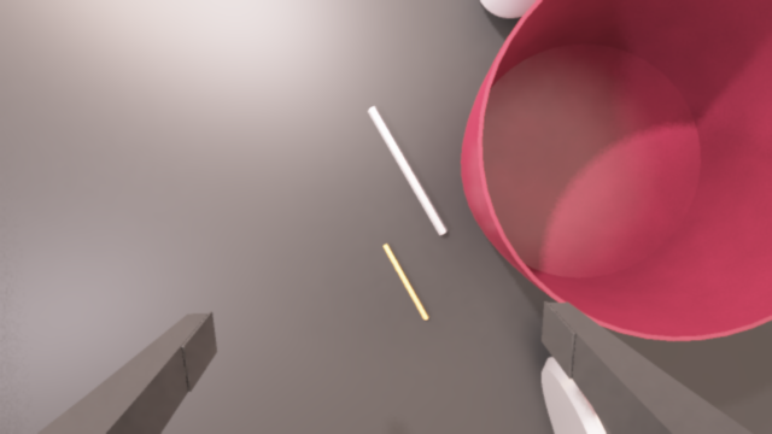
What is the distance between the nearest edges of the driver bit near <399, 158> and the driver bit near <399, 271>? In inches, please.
1 inch
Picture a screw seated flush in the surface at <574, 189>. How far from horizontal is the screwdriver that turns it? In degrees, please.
90 deg
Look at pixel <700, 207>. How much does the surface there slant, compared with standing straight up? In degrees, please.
6 deg
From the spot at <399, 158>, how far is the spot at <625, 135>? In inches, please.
5 inches
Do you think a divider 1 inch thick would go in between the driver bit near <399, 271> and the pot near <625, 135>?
Yes
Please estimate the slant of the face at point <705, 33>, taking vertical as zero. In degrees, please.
4 deg
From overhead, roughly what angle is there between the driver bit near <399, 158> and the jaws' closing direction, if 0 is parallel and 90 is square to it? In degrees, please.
61 deg
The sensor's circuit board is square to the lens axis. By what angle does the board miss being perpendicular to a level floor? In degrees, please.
87 deg
